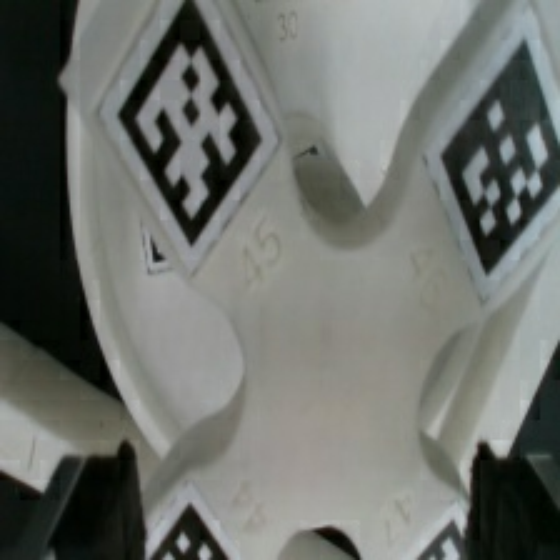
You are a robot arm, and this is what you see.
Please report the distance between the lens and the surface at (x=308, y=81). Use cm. Estimated at 18.0cm.
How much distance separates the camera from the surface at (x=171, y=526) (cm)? The camera is 9.4cm from the surface at (x=171, y=526).
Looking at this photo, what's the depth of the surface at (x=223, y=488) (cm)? Roughly 9.3cm.
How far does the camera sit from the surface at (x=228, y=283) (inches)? I'd say 3.3in.
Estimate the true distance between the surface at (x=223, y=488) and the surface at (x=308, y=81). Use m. About 0.120m apart.
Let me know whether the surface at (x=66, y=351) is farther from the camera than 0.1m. yes
